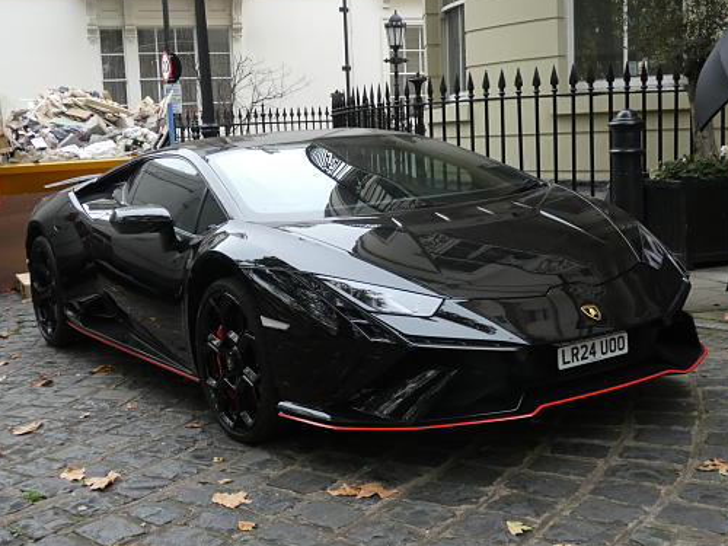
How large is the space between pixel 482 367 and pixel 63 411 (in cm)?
261

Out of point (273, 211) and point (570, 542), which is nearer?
point (570, 542)

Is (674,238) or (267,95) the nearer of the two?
(674,238)

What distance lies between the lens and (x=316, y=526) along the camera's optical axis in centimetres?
326

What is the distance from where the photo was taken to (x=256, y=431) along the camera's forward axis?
3994mm

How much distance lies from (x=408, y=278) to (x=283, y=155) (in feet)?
4.92

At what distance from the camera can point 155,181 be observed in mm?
5287

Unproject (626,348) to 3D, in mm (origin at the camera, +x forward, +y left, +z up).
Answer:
(3683, -1037, -299)

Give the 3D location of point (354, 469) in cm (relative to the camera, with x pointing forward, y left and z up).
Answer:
(375, 4, -79)

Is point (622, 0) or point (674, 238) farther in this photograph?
point (622, 0)

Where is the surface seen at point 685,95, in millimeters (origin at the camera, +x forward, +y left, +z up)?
(9444, -3247, 1797)

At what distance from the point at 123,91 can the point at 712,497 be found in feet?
78.8

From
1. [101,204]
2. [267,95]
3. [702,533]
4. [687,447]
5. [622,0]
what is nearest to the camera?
[702,533]

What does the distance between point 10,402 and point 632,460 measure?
3404mm

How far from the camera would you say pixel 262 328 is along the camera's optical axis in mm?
3803

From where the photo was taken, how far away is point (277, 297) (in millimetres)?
3745

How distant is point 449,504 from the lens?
131 inches

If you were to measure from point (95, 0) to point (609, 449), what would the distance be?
2362 cm

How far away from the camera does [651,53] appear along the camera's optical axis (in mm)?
7965

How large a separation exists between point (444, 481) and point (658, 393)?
138 cm

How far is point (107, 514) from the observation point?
3486 millimetres

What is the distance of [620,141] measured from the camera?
250 inches

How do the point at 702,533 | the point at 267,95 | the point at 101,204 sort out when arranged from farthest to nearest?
the point at 267,95 → the point at 101,204 → the point at 702,533
